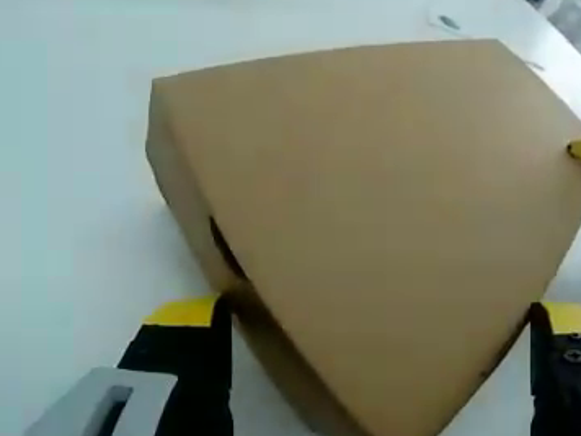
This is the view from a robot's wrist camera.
Which is farther from the spot the photo was taken from, point (255, 123) or point (289, 330)? Tell me briefly.
=> point (255, 123)
How far into the scene is point (580, 36), counting from the camera? I need it in cm. A rough figure will do. Tell me briefly.
=> Roughly 228 centimetres from the viewpoint.
Compare the depth of point (434, 115) and point (338, 193); which is closer to the camera? Tell me briefly.
=> Point (338, 193) is the nearer one.
